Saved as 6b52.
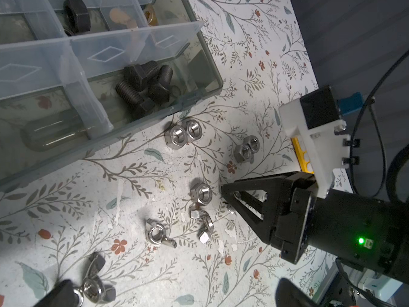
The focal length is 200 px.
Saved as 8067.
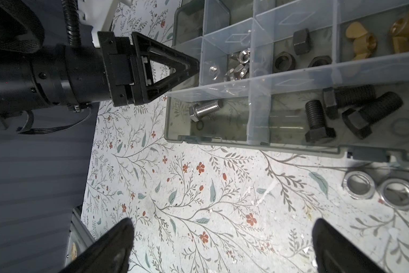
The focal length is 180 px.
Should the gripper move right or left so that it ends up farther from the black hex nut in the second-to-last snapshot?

Right.

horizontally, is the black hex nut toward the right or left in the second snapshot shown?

Right.

